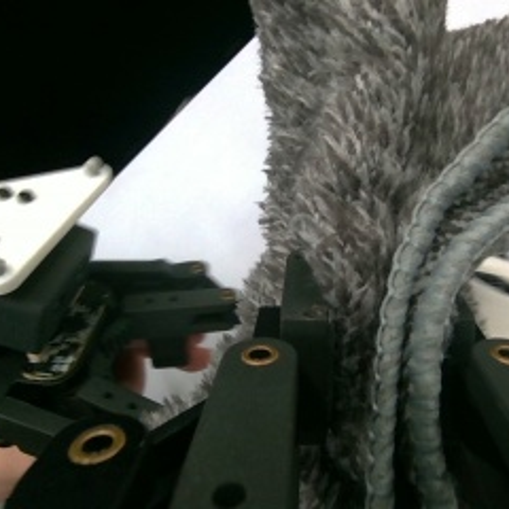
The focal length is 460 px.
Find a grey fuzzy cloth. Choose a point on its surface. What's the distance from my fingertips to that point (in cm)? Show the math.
Where the fingertips would meet: pixel (355, 281), depth ≈ 11.2 cm
Grey fuzzy cloth: pixel (440, 126), depth ≈ 9.1 cm
Ahead = object depth - fingertip depth = 9.1 - 11.2 = -2.1 cm
Right of the fingertips ≈ 1.5 cm
Down from the fingertips ≈ -3.2 cm
Straight-line distance = √(ahead² + right² + down²) = √((-2.1)² + 1.5² + (-3.2)²) = 4.1 cm
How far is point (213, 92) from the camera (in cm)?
41.8
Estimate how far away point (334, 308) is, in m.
0.087
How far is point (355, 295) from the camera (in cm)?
8.6
